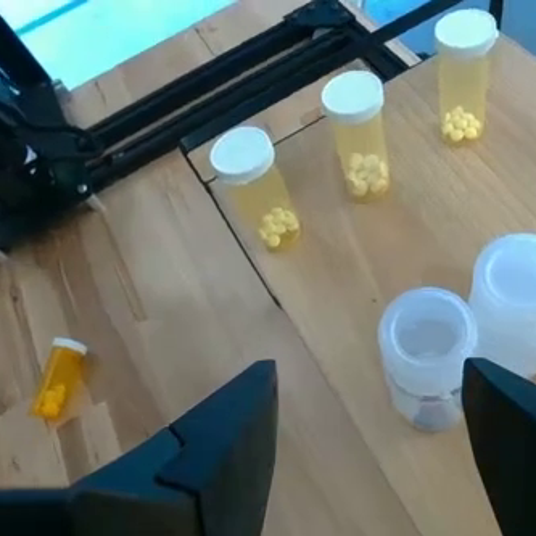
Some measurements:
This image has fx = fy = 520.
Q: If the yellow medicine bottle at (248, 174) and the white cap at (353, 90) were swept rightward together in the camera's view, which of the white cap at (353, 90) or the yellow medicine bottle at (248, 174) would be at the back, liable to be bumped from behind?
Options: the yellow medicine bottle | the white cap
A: the yellow medicine bottle
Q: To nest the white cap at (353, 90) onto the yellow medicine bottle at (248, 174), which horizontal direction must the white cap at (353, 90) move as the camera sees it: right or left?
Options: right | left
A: left
